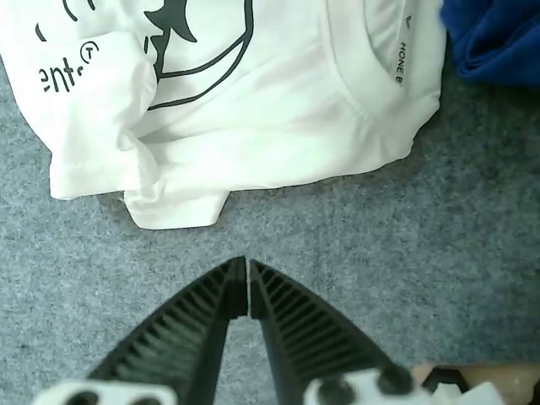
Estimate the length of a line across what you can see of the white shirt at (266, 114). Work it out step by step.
True size ≈ 23.7 cm
Endpoints: (24, 114), (432, 114)
Apparent size = 432 − 24 = 408 px
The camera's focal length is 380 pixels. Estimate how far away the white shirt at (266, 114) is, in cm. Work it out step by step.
Distance = focal length × true size / apparent size = 380 × 23.7 / 408 = 22.1 cm
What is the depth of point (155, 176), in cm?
21.0
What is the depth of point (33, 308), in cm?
27.1
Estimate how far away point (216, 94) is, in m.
0.207
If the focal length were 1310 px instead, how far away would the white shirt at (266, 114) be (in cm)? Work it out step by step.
Distance = focal length × true size / apparent size = 1310 × 23.7 / 408 = 76.1 cm
